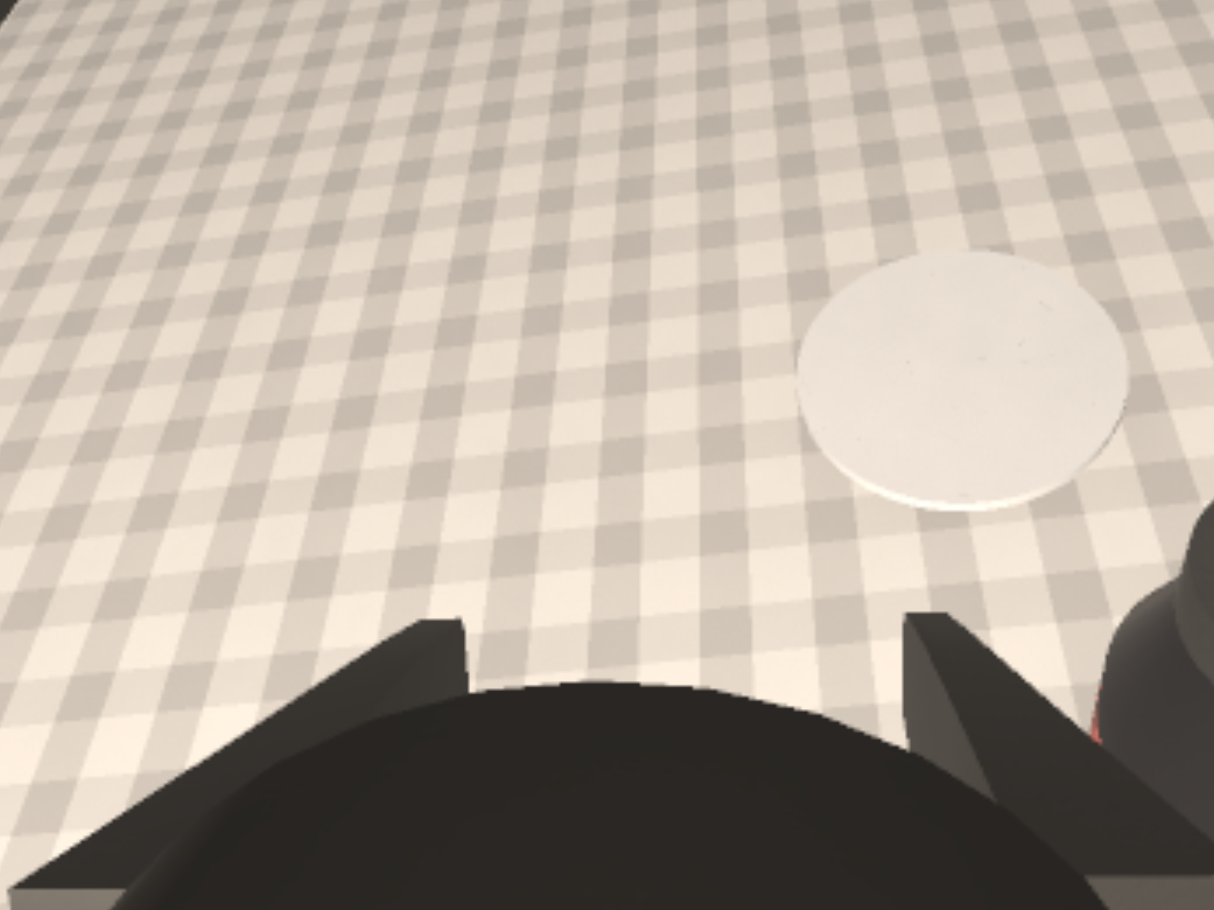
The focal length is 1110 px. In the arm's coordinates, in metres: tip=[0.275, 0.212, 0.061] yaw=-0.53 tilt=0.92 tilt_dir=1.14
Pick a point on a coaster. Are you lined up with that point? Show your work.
Coaster: pixel (963, 379)
Where the gripper would land if it went straight down: (795, 903)
Error right in the image ~ 0.057 m
Error up in the image ~ 0.140 m
Image right, in the arm's axes = (cos(yaw), sin(yaw)) = (cos(-0.53), sin(-0.53)) = (0.863, -0.506)
Image up, in the arm's axes = (-sin(yaw), cos(yaw)) = (0.506, 0.863)
Move = error right * image right + error up * image up = 0.057 * (0.863, -0.506) + 0.140 * (0.506, 0.863) = (0.120, 0.092) m
Target = tip + move = (0.275, 0.212) + (0.120, 0.092) = (0.395, 0.304) m
Distance to move = sqrt(0.120**2 + 0.092**2) = 0.151 m
Lined up (within 0.02 m)? 0.151 >= 0.02, so no
